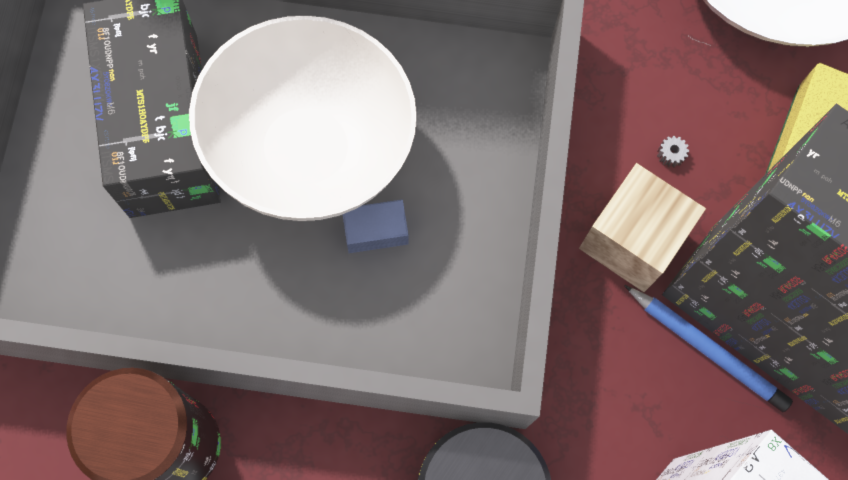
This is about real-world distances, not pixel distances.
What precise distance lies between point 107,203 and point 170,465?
0.23m

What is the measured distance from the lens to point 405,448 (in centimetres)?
69.4

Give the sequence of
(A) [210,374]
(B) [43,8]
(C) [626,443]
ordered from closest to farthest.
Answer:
(A) [210,374], (C) [626,443], (B) [43,8]

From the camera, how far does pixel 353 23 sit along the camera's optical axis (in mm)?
776

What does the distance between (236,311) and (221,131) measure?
12.2cm

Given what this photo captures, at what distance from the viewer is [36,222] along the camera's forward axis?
729mm

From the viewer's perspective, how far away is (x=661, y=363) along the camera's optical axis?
714 millimetres

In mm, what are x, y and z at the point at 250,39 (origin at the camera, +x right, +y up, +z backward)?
(-115, 133, -696)

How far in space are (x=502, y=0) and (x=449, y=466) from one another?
0.32 meters

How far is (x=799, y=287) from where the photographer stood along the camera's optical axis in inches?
22.62

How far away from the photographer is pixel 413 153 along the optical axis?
0.75 metres

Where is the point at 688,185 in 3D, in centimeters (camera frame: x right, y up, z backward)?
(18.9, 3.9, -75.0)

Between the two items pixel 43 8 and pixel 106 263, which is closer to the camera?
pixel 106 263

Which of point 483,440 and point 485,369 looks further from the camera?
point 485,369

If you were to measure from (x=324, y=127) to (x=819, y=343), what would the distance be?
1.144 ft

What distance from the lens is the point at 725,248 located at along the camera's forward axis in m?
0.60

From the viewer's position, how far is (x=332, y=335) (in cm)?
71.1
